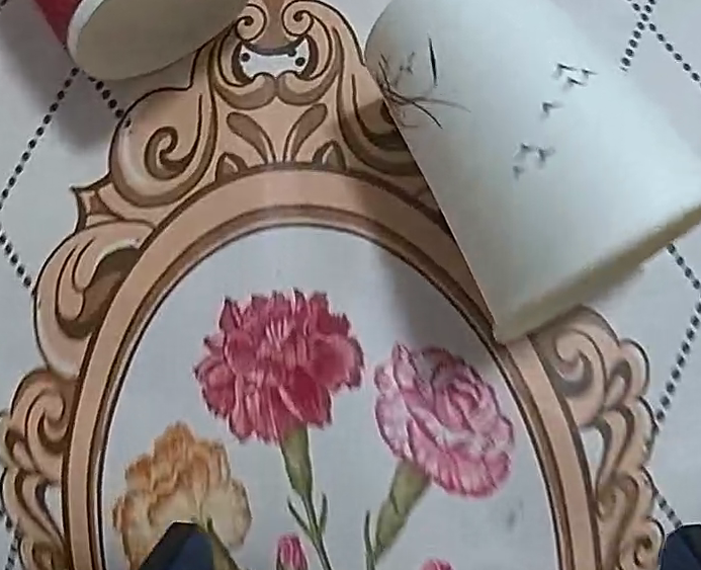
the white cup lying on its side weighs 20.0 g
[request] I need the actual distance from the flower medallion near (330,444) to the surface at (550,400), not the on-screen one.
[reply] 6.7 cm
[request] Find the distance between the surface at (339,177) and the camera.
[reply] 19.0 cm
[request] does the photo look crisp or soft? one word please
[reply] soft
[request] Check: the surface at (185,195) nearer than 30 cm to camera?
[reply] Yes
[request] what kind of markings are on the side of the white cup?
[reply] it has small dark bird-like marks and some thin grassy strokes.
[request] Distance of the flower medallion near (330,444) from the lens?
[reply] 17.6 cm
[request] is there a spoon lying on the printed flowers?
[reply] no, there's no spoon
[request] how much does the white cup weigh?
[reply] 20.0 g
